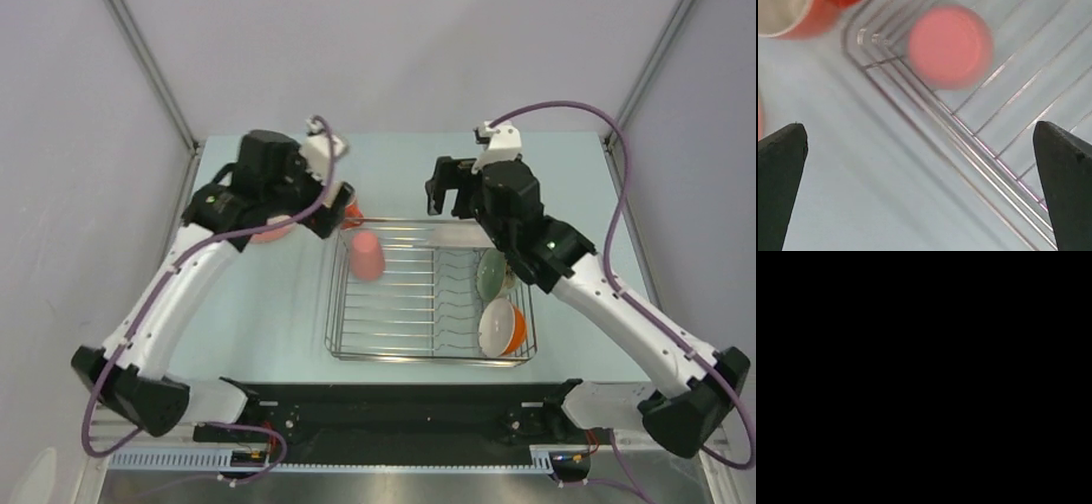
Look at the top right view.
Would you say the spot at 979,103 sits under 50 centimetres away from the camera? Yes.
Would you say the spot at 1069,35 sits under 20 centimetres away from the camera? No.
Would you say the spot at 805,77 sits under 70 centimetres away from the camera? Yes.
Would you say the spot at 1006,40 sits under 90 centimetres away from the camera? Yes.
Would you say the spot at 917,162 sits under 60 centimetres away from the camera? Yes.
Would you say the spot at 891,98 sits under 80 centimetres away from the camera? Yes.
